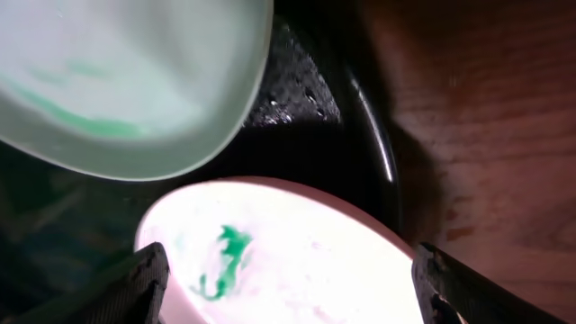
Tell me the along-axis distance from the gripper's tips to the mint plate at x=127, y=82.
6.5 cm

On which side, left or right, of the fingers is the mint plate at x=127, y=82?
Left

